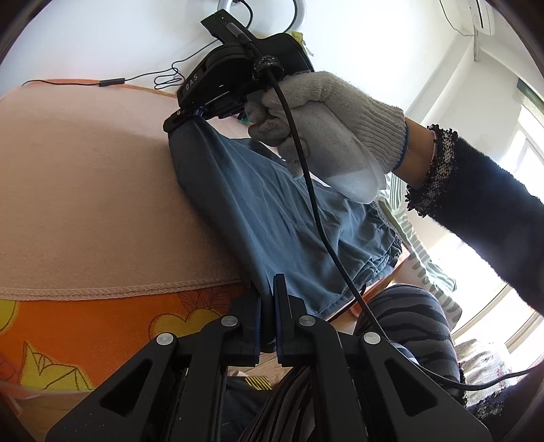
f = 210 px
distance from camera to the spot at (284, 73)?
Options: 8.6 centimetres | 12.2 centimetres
12.2 centimetres
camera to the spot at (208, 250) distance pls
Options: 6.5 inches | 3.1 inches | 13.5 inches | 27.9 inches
6.5 inches
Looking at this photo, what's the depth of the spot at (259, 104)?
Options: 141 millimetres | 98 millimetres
141 millimetres
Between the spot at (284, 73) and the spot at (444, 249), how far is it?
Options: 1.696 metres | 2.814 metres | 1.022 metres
1.696 metres
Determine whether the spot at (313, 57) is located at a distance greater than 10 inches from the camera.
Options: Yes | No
Yes
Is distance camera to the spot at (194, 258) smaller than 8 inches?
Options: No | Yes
Yes
